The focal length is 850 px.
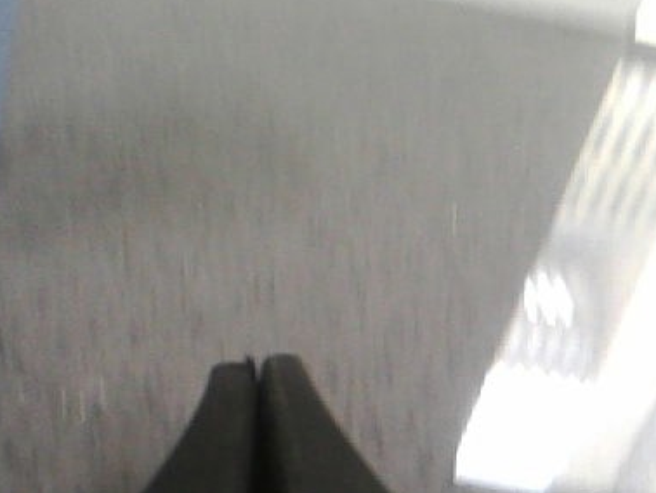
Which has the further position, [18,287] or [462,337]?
[462,337]

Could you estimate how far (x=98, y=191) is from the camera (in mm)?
263

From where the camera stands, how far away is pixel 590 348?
0.27 metres

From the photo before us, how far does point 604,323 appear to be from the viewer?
11.31 inches

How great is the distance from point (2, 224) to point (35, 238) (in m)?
0.01

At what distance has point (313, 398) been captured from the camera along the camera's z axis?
104 mm

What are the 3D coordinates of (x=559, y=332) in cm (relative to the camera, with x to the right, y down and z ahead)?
(7.1, 2.6, 27.5)

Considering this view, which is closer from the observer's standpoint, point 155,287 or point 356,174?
point 155,287

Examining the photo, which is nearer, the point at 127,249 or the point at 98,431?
the point at 98,431

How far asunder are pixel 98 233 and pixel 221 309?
45mm

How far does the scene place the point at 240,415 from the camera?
99mm

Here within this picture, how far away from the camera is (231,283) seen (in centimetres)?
24.5

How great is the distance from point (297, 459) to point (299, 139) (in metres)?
0.25

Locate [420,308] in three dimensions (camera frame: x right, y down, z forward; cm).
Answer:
(2.8, 1.8, 26.2)

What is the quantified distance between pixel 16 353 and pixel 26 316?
0.01 metres

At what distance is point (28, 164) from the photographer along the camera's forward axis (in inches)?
10.43

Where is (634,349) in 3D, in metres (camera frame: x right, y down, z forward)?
(0.095, 0.032, 0.281)

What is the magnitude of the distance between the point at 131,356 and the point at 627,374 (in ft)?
0.49

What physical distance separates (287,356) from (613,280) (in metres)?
0.22

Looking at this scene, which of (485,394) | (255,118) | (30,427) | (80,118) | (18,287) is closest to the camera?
(30,427)

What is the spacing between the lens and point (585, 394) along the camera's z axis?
0.26 m

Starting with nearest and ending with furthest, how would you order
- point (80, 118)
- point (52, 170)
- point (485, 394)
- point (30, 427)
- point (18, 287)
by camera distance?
point (30, 427)
point (18, 287)
point (485, 394)
point (52, 170)
point (80, 118)

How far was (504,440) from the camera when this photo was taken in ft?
0.75
